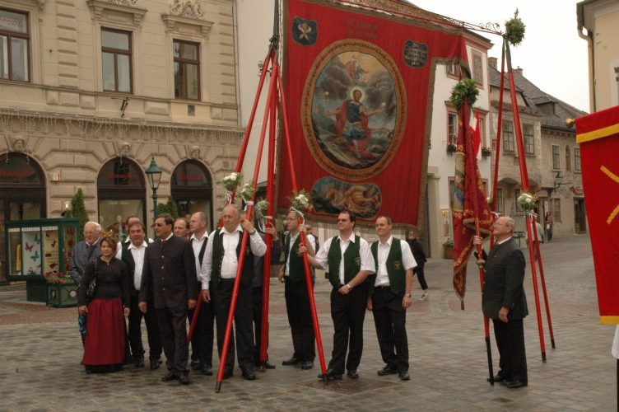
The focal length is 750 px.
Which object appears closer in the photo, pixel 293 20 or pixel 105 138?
pixel 293 20

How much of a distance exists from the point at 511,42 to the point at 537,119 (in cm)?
3896

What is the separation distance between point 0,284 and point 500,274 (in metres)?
17.5

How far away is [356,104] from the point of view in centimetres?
997

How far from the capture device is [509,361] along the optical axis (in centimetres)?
812

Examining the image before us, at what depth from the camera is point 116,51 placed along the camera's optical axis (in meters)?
24.9

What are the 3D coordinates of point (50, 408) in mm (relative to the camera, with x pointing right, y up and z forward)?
(-2566, -2003, 7469)

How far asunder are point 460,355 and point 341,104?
366 centimetres

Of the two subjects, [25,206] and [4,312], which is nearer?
[4,312]

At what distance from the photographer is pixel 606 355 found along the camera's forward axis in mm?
9695

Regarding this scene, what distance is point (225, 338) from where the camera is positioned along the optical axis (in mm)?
8375

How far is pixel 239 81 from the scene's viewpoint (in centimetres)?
2831

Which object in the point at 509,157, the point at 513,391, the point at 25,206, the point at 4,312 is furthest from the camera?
the point at 509,157

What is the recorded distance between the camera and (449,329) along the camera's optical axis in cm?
1255

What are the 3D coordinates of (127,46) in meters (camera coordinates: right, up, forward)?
(-6.10, 5.33, 25.22)

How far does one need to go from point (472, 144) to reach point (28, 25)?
57.7 ft

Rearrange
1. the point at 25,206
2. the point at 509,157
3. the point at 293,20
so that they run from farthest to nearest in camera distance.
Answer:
1. the point at 509,157
2. the point at 25,206
3. the point at 293,20

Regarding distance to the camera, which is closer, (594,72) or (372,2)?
(372,2)

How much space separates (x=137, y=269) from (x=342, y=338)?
2973mm

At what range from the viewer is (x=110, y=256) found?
9672 millimetres

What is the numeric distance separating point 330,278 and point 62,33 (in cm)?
1764

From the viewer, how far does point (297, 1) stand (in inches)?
369

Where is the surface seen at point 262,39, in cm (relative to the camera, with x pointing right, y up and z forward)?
(-173, 620, 2805)
